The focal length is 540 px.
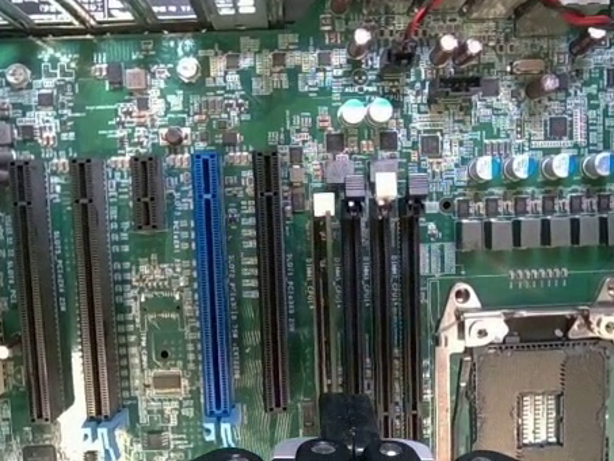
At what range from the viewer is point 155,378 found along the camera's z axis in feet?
0.62

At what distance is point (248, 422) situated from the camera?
191 mm

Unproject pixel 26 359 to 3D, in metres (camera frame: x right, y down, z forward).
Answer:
(-0.096, 0.045, 0.179)

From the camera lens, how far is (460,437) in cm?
19.2

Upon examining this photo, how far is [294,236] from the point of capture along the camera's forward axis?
0.19 metres

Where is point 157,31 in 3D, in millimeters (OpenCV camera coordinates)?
(-52, -69, 189)

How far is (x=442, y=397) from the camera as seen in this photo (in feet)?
0.63

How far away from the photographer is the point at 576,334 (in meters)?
0.19

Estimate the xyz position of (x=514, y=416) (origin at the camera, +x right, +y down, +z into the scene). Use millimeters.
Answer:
(76, 69, 192)

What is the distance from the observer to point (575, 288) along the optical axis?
0.635 ft

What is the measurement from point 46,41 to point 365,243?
131mm

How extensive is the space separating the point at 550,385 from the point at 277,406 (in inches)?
3.96

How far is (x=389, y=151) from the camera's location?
0.627 ft

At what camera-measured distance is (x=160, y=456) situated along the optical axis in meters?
0.19

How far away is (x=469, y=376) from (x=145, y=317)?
119 mm

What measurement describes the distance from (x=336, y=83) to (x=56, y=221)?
110mm

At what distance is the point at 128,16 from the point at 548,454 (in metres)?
0.22

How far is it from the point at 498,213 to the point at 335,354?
7.7 centimetres
